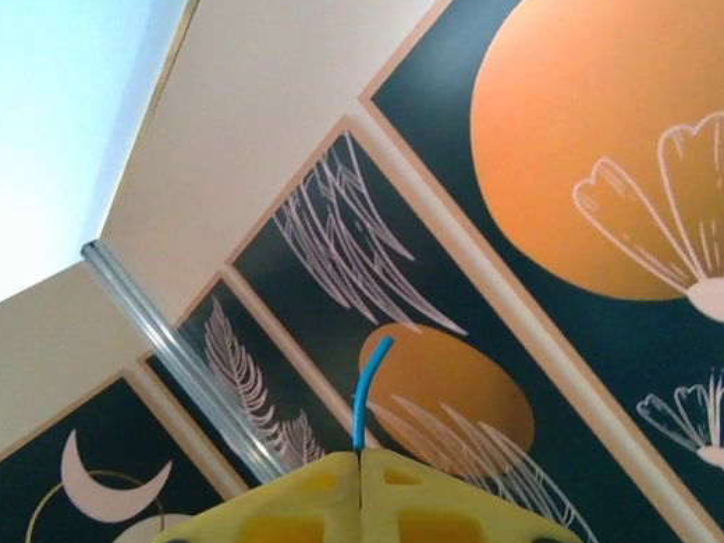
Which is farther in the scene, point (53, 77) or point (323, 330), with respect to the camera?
point (53, 77)

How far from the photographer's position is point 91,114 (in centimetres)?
250.2

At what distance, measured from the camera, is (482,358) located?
1.933ft

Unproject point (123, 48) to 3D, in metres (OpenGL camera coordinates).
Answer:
(-0.998, 0.934, -2.267)

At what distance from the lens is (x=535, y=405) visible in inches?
22.81

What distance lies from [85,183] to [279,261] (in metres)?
2.71

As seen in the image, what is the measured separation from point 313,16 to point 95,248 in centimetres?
63.5

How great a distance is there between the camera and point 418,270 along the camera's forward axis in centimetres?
58.3

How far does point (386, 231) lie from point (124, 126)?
8.612ft

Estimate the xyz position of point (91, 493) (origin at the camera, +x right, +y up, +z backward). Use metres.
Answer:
(-0.408, -0.335, -0.807)

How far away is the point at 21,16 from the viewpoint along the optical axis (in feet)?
5.81

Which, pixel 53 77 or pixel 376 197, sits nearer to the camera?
pixel 376 197

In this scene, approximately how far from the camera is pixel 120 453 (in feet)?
2.79

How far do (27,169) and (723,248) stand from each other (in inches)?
109.85

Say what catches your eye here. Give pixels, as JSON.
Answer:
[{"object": "blue cable", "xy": [362, 396]}]

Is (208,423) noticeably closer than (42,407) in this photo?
No

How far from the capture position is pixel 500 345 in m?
0.57

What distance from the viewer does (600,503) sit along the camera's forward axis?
0.59 meters
